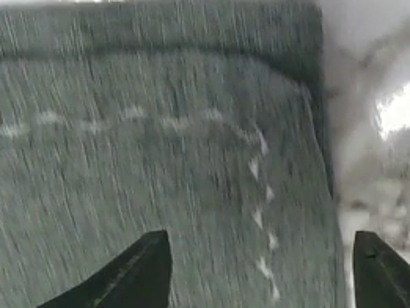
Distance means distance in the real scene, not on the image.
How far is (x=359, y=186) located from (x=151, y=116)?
61mm

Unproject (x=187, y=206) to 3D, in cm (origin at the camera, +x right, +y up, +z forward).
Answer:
(-0.5, -1.5, 18.0)

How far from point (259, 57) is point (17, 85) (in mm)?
64

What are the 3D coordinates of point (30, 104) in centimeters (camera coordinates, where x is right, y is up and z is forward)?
(-4.6, 1.3, 17.2)

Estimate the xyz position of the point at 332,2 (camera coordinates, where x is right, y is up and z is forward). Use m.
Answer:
(0.032, 0.038, 0.154)

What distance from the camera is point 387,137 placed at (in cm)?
16.7

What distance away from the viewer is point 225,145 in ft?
0.56

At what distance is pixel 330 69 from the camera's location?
0.16 meters

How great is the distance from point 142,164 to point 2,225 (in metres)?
0.05

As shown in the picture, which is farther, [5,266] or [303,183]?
[5,266]

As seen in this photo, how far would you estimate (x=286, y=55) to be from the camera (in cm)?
15.8

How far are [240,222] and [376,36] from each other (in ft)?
0.21

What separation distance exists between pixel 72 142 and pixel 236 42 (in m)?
0.05

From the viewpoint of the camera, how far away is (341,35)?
0.16 metres

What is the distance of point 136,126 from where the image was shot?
0.561ft

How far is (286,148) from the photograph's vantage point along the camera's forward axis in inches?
6.64

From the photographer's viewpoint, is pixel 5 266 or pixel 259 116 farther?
pixel 5 266

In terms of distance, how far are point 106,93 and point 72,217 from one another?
4.1 cm

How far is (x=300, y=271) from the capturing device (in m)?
0.18

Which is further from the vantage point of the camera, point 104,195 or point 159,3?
point 104,195

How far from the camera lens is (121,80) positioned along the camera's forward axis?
16.6 centimetres
